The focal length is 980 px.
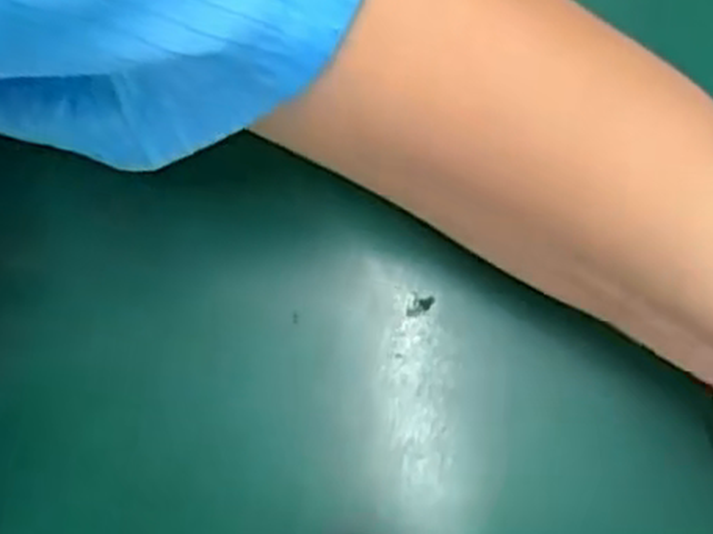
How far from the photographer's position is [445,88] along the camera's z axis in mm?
190

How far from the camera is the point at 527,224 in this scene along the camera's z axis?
7.54 inches

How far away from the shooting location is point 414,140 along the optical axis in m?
0.197

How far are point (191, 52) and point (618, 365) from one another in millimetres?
142

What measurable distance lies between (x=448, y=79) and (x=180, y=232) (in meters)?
0.119

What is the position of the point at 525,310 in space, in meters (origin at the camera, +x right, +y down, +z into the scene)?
(0.047, 0.012, 0.268)

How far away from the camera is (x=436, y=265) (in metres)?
0.272

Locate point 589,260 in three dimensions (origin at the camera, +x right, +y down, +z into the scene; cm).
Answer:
(4.5, -0.1, 18.4)

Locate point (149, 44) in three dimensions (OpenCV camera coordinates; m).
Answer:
(-0.037, -0.041, 0.193)

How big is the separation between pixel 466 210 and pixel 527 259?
1.6cm

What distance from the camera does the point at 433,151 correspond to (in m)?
0.195

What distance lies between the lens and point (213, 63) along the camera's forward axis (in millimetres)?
195

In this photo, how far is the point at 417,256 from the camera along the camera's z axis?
27.3cm

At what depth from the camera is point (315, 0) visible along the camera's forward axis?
0.192m

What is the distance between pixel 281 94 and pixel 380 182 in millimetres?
30

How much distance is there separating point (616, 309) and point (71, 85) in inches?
5.16

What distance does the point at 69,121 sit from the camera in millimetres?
242
